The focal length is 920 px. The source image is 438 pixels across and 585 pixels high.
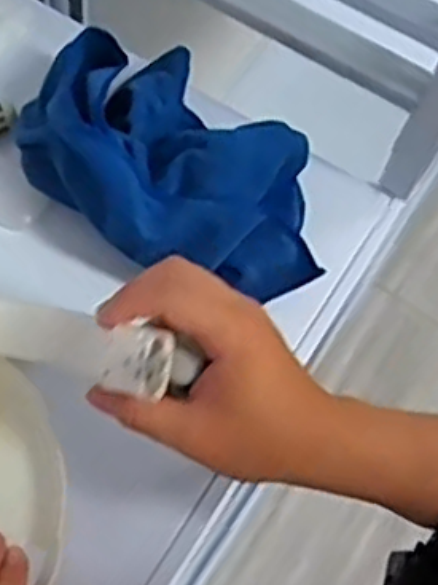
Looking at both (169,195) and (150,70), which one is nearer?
(169,195)

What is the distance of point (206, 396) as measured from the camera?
471 mm

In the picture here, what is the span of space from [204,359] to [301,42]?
293mm

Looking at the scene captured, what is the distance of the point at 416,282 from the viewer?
187.0 cm

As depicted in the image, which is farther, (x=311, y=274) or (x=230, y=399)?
(x=311, y=274)

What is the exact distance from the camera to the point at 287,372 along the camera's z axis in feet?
1.58

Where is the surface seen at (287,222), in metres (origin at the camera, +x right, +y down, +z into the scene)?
(0.048, -0.050, 0.655)

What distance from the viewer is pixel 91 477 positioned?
0.60 m

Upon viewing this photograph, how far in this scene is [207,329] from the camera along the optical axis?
1.512ft

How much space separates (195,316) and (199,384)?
35 mm

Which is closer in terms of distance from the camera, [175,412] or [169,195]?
[175,412]

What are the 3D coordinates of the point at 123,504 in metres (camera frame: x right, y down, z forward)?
(-0.062, 0.136, 0.602)

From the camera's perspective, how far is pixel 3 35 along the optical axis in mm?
746

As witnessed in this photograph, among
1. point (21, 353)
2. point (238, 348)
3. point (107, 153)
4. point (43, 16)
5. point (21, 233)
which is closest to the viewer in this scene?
point (238, 348)

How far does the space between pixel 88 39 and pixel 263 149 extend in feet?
0.51

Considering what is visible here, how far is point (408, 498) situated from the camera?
1.613ft

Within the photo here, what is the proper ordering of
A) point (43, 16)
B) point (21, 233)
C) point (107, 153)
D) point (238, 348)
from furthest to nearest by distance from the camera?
point (43, 16), point (21, 233), point (107, 153), point (238, 348)

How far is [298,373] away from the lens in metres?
0.49

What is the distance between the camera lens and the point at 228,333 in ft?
1.51

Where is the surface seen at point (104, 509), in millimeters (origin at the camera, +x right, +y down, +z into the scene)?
(-74, 138, 598)

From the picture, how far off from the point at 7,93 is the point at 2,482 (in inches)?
12.52

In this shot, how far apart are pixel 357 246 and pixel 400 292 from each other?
44.70 inches

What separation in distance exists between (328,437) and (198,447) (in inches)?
2.64
